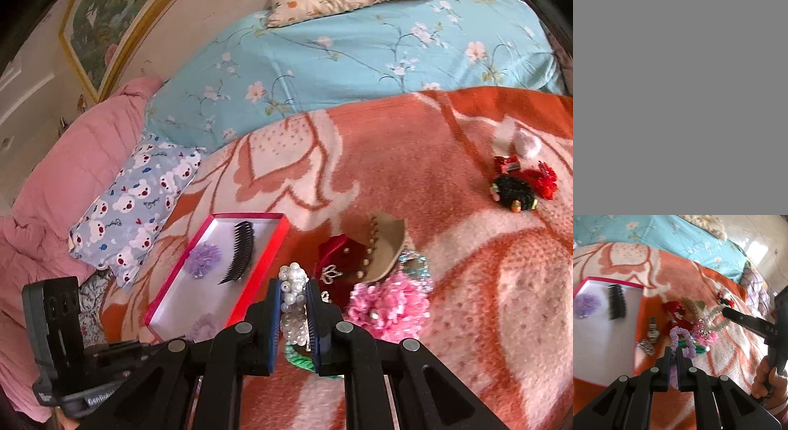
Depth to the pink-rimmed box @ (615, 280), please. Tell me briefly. Roughly 24.8 cm.
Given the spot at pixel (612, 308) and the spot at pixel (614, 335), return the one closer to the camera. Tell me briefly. The spot at pixel (614, 335).
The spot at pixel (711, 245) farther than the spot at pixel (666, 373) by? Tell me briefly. Something like 42.5 cm.
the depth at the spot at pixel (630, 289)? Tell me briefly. About 28.0 cm.
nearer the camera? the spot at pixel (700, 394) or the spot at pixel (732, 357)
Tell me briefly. Closer: the spot at pixel (700, 394)
